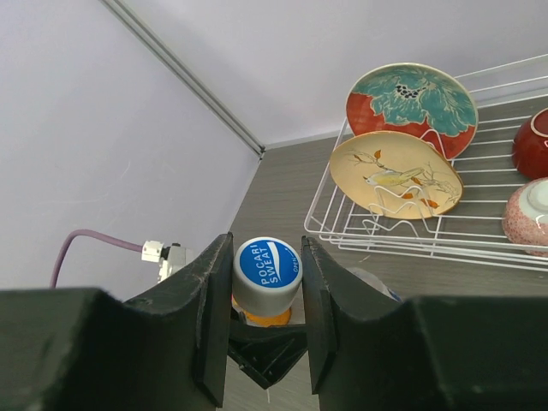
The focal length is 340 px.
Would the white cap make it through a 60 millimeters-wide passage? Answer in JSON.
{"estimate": true}

